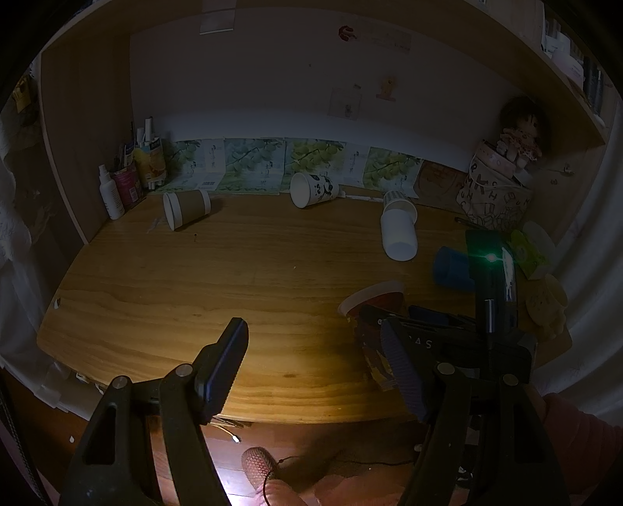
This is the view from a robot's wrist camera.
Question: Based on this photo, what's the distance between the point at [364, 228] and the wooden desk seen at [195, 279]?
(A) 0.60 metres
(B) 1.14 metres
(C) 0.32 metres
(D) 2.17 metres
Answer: C

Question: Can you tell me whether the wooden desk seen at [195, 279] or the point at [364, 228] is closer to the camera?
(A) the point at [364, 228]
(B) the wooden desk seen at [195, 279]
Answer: B

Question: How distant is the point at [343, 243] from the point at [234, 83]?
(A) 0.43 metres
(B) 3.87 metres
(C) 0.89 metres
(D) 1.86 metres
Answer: A

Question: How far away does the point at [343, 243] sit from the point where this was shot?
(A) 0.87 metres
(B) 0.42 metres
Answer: B

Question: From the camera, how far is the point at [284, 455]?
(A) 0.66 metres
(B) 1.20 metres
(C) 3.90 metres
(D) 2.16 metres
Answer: A

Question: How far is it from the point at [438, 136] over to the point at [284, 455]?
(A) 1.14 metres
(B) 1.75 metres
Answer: A

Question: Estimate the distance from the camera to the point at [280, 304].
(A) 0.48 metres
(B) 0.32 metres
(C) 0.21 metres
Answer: B

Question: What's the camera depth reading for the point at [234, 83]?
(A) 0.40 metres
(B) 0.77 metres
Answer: A

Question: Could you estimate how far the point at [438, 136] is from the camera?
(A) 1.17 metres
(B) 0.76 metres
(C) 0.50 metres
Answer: C

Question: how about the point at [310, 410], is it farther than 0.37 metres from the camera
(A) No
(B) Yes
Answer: A

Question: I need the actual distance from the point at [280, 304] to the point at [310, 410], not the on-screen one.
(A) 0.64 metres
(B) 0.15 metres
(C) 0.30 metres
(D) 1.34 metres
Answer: B

